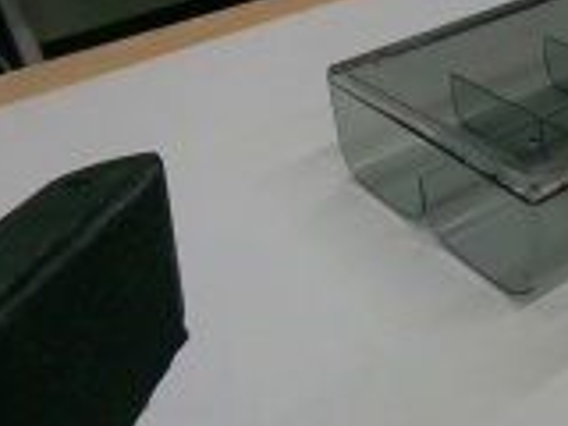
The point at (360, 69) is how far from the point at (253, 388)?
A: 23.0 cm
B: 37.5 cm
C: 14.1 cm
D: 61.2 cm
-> C
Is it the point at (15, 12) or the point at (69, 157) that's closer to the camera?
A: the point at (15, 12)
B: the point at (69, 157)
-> B
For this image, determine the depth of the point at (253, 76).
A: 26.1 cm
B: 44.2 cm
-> B
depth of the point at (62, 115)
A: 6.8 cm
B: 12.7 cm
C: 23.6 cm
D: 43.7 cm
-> D
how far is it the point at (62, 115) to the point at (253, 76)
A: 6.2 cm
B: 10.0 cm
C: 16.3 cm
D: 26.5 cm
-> B
